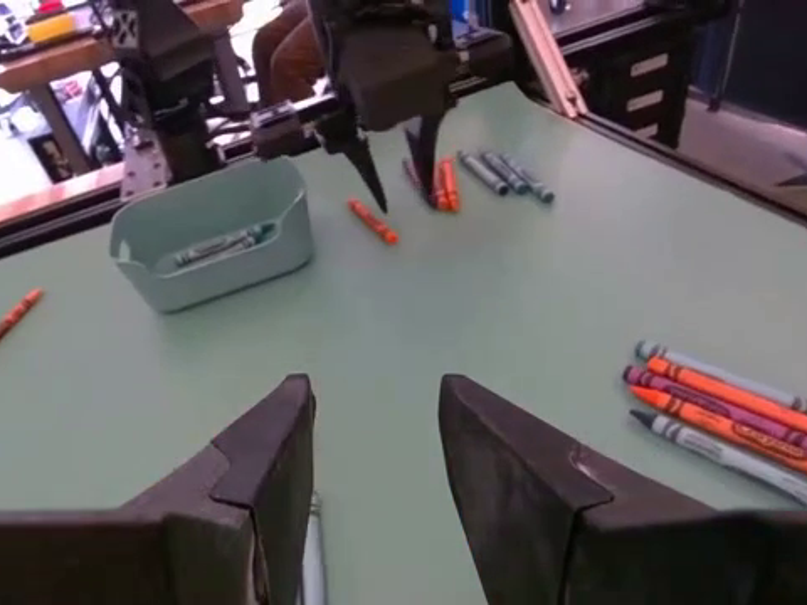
gripper-frame offset to the orange crayon near x=737, y=434?
Options: right by 17.3 cm, up by 8.0 cm, forward by 11.2 cm | left by 17.3 cm, down by 8.0 cm, forward by 11.2 cm | right by 17.3 cm, down by 8.0 cm, forward by 11.2 cm | left by 17.3 cm, up by 8.0 cm, forward by 11.2 cm
right by 17.3 cm, down by 8.0 cm, forward by 11.2 cm
How far does the hand need to go straight ahead to be even with the teal tray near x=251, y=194?
Options: 24.6 cm | 38.0 cm
38.0 cm
lateral offset of the teal tray from the gripper fingers?
Options: right by 7.6 cm | left by 7.6 cm
left by 7.6 cm
The purple crayon near x=636, y=377 on the left side of the tool?
Options: No | Yes
No
Give me the range from the camera to the purple crayon near x=636, y=377.
Options: 52.5 cm | 27.6 cm
27.6 cm
